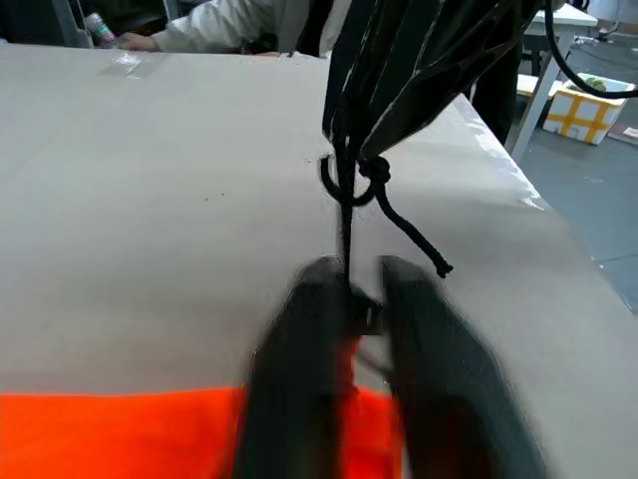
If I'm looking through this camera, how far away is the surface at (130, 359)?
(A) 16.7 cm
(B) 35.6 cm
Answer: A
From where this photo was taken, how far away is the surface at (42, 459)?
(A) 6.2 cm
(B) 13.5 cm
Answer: B
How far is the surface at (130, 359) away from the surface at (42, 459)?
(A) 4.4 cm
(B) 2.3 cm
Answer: A
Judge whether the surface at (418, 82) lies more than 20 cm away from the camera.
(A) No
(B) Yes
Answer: A
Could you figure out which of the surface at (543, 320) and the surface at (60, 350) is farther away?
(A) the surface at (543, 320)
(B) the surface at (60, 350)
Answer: A
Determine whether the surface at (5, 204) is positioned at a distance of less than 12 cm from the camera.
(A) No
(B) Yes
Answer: A
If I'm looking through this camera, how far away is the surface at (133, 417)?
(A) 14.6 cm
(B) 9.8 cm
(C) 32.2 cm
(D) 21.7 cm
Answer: A
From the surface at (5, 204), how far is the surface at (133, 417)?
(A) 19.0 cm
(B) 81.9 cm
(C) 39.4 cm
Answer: A
